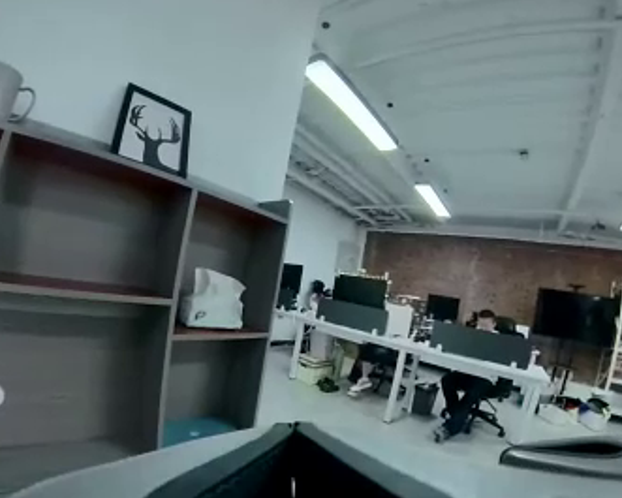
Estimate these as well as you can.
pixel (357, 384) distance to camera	280.2cm
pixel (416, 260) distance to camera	516.3cm
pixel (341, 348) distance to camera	319.9cm
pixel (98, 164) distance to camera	38.8cm
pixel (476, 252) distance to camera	453.9cm
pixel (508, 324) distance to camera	258.8cm
